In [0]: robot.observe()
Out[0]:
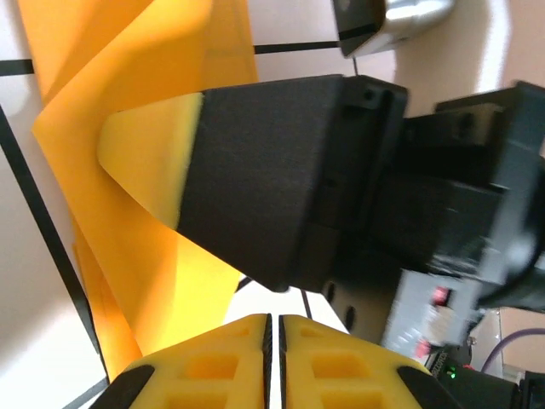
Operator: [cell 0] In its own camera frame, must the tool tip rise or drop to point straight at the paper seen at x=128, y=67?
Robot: up
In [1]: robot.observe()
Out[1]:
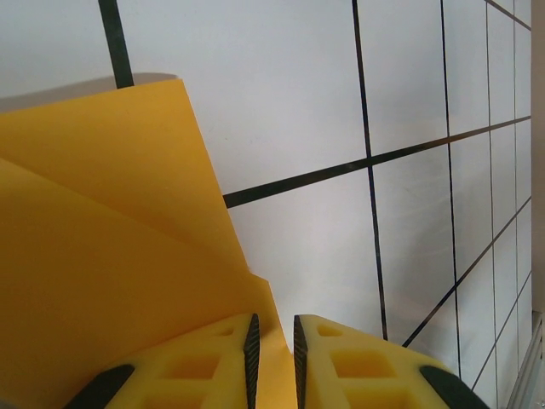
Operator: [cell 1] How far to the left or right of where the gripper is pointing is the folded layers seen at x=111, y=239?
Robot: left 0.034 meters
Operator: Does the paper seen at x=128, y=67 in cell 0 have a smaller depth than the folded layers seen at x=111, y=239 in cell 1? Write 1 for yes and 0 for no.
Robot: 0
